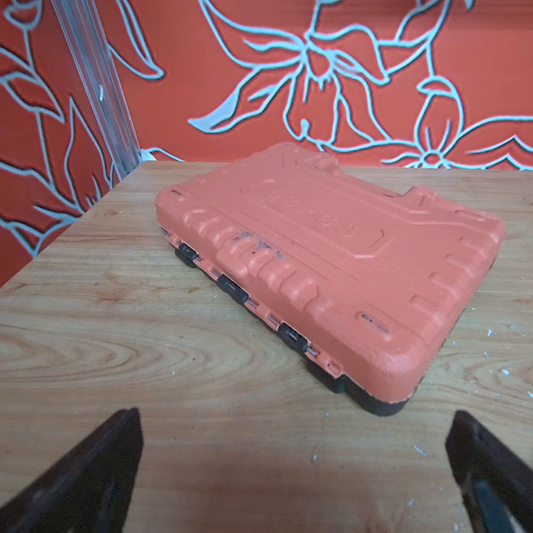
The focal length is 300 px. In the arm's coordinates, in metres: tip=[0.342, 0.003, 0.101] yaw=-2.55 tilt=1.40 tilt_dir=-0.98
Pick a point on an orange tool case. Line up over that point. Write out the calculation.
Orange tool case: at (328, 259)
Where the gripper would land: (299, 520)
Gap right in the image ≈ 0.021 m
Gap up in the image ≈ 0.122 m
Image right, in the arm's axes = (cos(yaw), sin(yaw)) = (cos(-2.55), sin(-2.55)) = (-0.830, -0.558)
Image up, in the arm's axes = (-sin(yaw), cos(yaw)) = (0.558, -0.830)
Move = gap right × image right + gap up × image up = 0.021 × (-0.830, -0.558) + 0.122 × (0.558, -0.830) = (0.051, -0.113) m
Target = tip + move = (0.342, 0.003) + (0.051, -0.113) = (0.393, -0.110) m
Distance to move = √(0.051² + (-0.113)²) = 0.124 m
Lined up before moving (within 0.02 m)? 0.124 ≥ 0.02, so no
